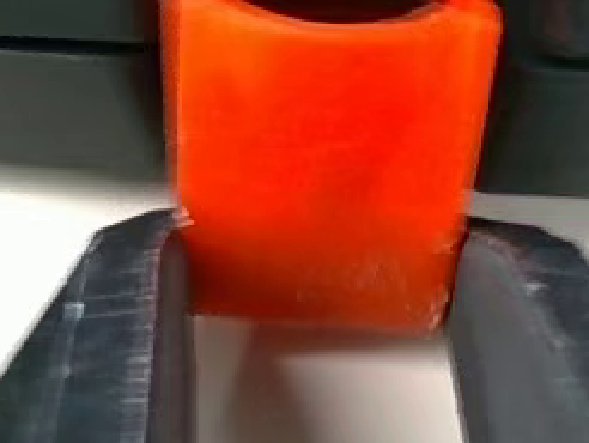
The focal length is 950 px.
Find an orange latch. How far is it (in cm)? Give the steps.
Location: (319, 140)
Edges: (167, 123), (485, 134)
Size in the image = √((485 - 167)² + (134 - 123)²) = 318 px
Physical size ≈ 2.9 cm
Depth = focal length × physical size / size in the image = 950 × 2.9 / 318 = 8.7 cm
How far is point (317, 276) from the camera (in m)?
0.10
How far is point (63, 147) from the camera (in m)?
0.11
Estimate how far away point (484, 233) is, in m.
0.09
